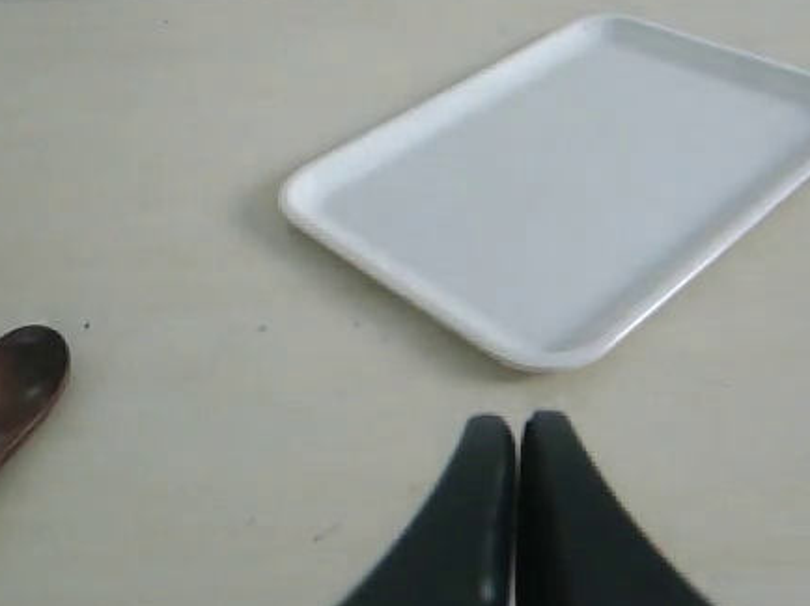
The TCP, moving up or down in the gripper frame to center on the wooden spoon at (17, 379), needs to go 10.1 cm down.
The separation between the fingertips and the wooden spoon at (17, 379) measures 29.7 cm.
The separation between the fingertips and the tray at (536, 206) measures 31.5 cm.
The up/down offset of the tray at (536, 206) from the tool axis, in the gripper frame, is 6.7 cm down.
